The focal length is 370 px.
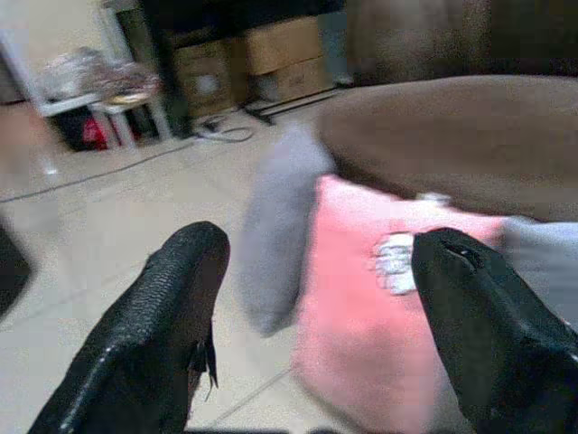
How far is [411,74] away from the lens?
93.3 centimetres

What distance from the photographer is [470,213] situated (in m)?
0.49

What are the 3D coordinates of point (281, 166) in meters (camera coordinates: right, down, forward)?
(-0.023, -0.095, 0.704)

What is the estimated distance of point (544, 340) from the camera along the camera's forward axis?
58mm

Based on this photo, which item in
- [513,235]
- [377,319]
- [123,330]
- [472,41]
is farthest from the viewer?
[472,41]

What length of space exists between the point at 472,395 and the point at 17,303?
4.108 ft

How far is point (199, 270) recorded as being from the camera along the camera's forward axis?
2.98 inches

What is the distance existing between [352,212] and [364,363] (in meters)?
0.22

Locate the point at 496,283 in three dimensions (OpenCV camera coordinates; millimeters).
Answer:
(38, 12, 69)

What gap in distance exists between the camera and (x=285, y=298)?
789 mm

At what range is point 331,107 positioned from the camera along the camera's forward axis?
81.7 cm

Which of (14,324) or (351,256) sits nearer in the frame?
(351,256)

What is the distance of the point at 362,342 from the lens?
0.53 metres

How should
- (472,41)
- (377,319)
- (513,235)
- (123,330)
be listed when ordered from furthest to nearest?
(472,41) → (377,319) → (513,235) → (123,330)

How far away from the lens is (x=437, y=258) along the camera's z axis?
86mm

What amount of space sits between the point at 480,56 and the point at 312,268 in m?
0.70

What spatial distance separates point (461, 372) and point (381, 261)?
1.451ft

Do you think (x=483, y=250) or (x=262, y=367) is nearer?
(x=483, y=250)

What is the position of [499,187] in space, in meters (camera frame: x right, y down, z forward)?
(0.269, -0.038, 0.482)

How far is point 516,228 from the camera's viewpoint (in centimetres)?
41.4

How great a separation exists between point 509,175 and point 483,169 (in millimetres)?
33

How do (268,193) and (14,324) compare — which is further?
(14,324)

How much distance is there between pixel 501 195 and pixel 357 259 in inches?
8.10
